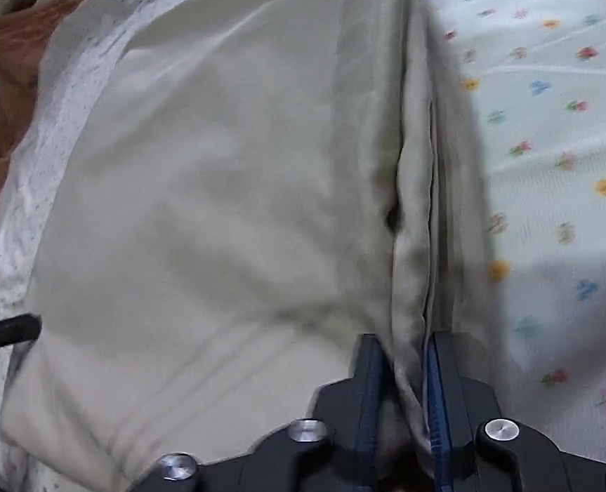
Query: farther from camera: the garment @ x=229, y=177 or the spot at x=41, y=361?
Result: the spot at x=41, y=361
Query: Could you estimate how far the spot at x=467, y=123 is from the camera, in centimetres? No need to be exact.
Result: ~16 cm
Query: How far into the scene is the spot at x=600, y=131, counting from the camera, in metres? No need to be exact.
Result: ~0.13 m
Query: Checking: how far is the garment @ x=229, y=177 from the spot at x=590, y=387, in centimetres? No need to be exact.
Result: ~17 cm
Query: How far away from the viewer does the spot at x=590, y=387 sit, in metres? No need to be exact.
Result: ~0.10 m
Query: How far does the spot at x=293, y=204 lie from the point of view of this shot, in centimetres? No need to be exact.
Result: ~17 cm
